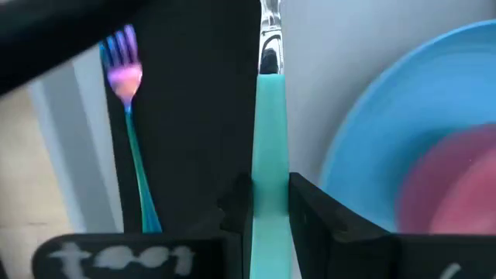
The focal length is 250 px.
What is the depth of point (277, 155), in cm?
9.5
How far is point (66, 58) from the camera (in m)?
0.179
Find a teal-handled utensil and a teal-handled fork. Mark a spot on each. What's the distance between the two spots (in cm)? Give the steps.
Teal-handled utensil: at (271, 242), depth ≈ 9.8 cm
Teal-handled fork: at (122, 67), depth ≈ 18.8 cm
Difference across the image ≈ 14.1 cm
Depth difference = 18.8 - 9.8 = 9.0 cm
Total distance = sqrt(difference across the image^2 + depth difference^2) = sqrt(14.1^2 + 9.0^2) = 16.7 cm
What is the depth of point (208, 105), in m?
0.202
